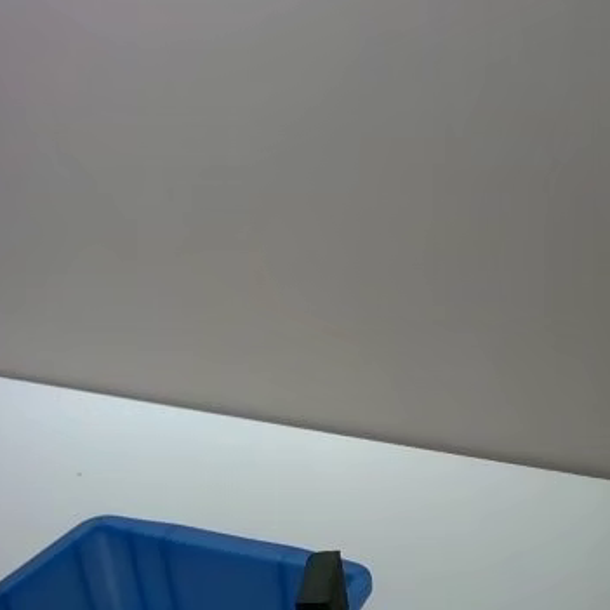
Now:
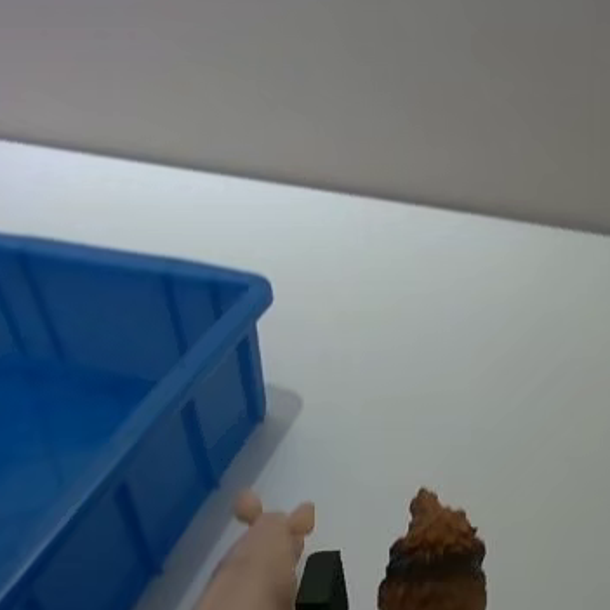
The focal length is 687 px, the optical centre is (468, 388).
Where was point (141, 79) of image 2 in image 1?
[254, 355]
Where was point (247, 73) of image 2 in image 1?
[344, 352]
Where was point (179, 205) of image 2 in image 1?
[279, 464]
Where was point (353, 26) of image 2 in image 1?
[435, 318]
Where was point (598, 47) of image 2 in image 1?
out of view
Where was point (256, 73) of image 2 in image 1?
[351, 352]
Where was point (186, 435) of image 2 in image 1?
out of view
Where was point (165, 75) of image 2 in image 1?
[275, 352]
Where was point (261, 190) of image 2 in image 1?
[349, 447]
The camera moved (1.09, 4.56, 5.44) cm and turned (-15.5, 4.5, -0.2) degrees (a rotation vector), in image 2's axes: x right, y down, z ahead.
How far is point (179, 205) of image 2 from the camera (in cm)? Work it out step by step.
Same point in image 1: (279, 464)
Lens distortion: small
Without the rotation = (279, 464) rotated by (15.5, -4.5, 0.2) degrees = (218, 276)
Disparity in y = 276 - 205 = 71 px
Pixels from centre = 276 - 388 = -112 px
Depth = (focal length * move down - pixels from centre * move ahead) / disparity = (687 * 4.56 - (-112) * 5.44) / 71 = (3132.72 - (-609.28)) / 71 = 3742 / 71 = 52.7 cm
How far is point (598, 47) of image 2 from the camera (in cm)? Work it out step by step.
Same point in image 1: out of view, so can't triangulate
Estimated depth ≈ 46.1 cm
